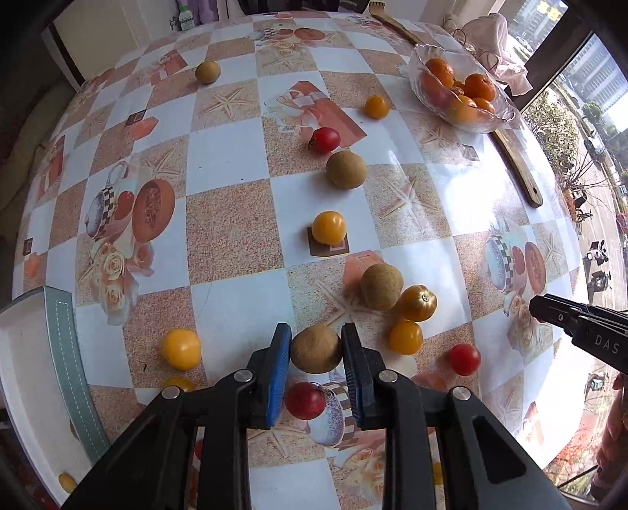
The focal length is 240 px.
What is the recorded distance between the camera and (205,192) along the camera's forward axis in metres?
0.16

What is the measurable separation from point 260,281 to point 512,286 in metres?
0.21

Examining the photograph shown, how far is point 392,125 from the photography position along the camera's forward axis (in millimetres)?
183

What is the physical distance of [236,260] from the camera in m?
0.15

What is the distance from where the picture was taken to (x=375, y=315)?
149 millimetres

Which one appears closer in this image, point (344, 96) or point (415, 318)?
point (415, 318)

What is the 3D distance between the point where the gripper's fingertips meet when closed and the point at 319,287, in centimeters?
3.0

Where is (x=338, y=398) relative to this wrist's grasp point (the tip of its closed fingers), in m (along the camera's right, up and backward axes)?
(0.015, -0.048, -0.006)

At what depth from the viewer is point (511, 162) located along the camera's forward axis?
19.0 centimetres

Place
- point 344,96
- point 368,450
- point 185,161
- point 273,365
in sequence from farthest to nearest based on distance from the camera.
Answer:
point 344,96, point 185,161, point 368,450, point 273,365

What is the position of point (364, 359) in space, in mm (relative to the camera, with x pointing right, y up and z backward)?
(19, -36, -89)

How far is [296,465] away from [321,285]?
12.7cm

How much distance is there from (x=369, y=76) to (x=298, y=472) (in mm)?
364

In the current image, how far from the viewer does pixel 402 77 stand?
8.04 inches

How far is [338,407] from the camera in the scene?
0.445 ft

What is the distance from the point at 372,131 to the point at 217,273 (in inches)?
6.57

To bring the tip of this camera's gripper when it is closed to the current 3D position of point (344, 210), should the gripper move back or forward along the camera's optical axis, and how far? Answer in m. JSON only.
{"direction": "forward", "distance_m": 0.031}

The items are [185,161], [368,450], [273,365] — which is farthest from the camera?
[185,161]

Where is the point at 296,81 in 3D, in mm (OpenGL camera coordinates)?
(-19, 183, -186)

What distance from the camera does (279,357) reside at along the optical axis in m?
0.09

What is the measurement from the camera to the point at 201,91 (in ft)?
0.58

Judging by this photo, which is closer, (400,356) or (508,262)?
(400,356)

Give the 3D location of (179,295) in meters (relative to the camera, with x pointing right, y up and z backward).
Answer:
(-0.090, -0.018, -0.141)

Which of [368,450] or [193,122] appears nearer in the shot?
[368,450]

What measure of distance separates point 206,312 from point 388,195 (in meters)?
0.15

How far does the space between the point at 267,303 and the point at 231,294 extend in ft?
0.08

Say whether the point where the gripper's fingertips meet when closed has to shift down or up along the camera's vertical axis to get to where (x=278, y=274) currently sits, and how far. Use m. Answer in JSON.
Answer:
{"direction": "up", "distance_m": 0.031}
